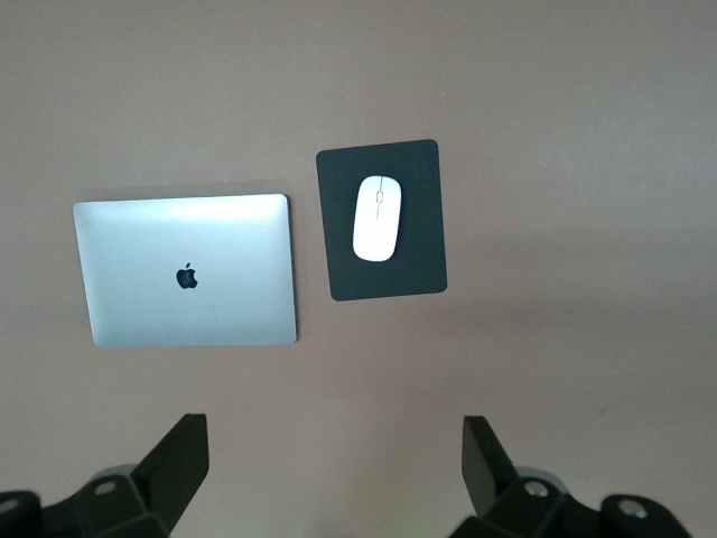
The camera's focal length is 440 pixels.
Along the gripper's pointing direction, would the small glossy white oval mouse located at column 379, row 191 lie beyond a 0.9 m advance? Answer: no
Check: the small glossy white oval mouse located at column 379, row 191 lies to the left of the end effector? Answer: no
